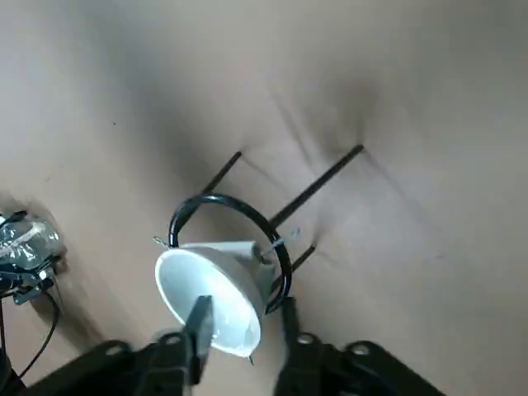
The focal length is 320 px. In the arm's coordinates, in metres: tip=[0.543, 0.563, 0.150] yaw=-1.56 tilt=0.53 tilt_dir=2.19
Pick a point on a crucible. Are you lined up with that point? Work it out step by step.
Crucible: at (233, 307)
Going straight down, the gripper lands at: (257, 297)
Error right in the image ~ -0.011 m
Error up in the image ~ -0.006 m
Image right, in the arm's axes = (cos(yaw), sin(yaw)) = (cos(-1.56), sin(-1.56)) = (0.011, -1.000)
Image up, in the arm's axes = (-sin(yaw), cos(yaw)) = (1.000, 0.011)
Move = error right * image right + error up * image up = -0.011 * (0.011, -1.000) + (-0.006) * (1.000, 0.011) = (-0.006, 0.011) m
Goal = tip + move = (0.543, 0.563) + (-0.006, 0.011) = (0.537, 0.574) m
Length of the move = sqrt((-0.006)**2 + 0.011**2) = 0.013 m
Lined up (within 0.02 m)? 0.013 < 0.02, so yes
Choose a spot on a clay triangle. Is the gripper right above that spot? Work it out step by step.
Clay triangle: at (277, 243)
Going straight down, the gripper lands at: (257, 297)
Error right in the image ~ 0.004 m
Error up in the image ~ 0.025 m
Image right, in the arm's axes = (cos(yaw), sin(yaw)) = (cos(-1.56), sin(-1.56)) = (0.011, -1.000)
Image up, in the arm's axes = (-sin(yaw), cos(yaw)) = (1.000, 0.011)
Move = error right * image right + error up * image up = 0.004 * (0.011, -1.000) + 0.025 * (1.000, 0.011) = (0.025, -0.004) m
Goal = tip + move = (0.543, 0.563) + (0.025, -0.004) = (0.568, 0.559) m
Length of the move = sqrt(0.025**2 + (-0.004)**2) = 0.025 m
Lined up (within 0.02 m)? 0.025 >= 0.02, so no
